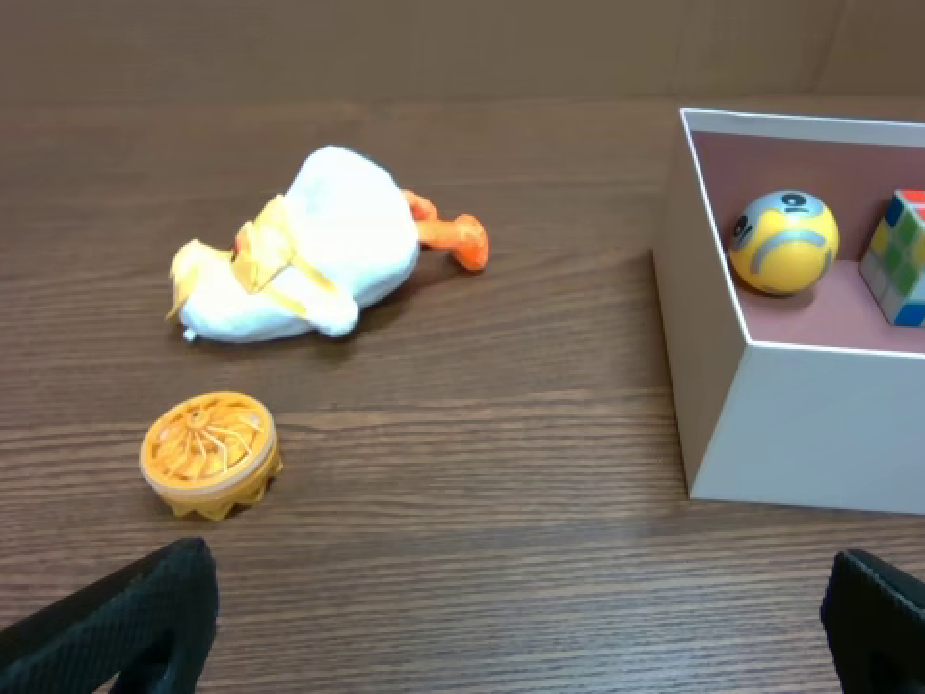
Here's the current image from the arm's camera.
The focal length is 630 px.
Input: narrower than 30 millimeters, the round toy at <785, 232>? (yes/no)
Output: no
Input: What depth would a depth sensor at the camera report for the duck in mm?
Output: about 302 millimeters
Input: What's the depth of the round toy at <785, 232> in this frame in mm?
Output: about 334 millimeters
